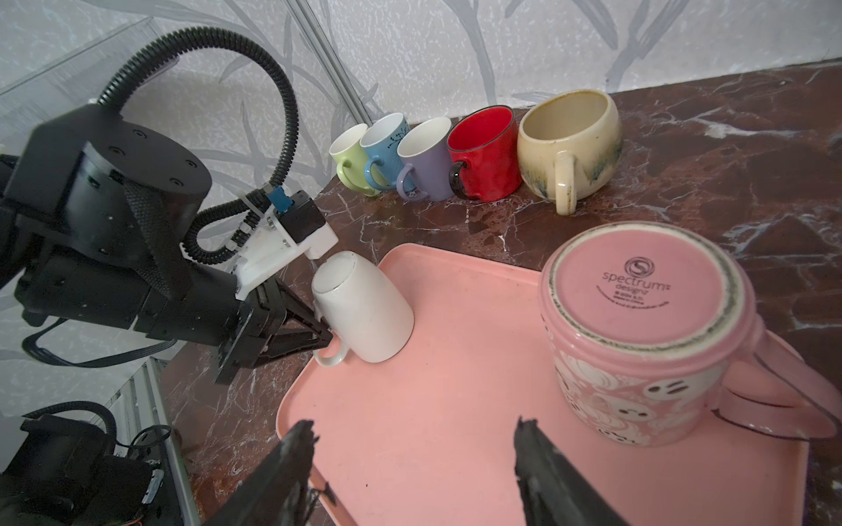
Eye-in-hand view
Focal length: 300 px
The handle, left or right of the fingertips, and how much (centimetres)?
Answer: left by 9.7
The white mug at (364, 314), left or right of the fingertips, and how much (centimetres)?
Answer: left by 4.9
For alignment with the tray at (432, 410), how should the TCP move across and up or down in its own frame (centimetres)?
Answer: right by 1.8 / down by 14.7
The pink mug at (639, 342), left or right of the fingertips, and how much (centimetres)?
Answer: right by 9.9
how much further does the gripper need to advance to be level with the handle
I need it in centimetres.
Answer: 20.5
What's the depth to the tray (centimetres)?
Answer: 27.5
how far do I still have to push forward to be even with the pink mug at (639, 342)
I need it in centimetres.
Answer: 4.0
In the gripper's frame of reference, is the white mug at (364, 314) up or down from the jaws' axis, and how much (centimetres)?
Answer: down by 8.6
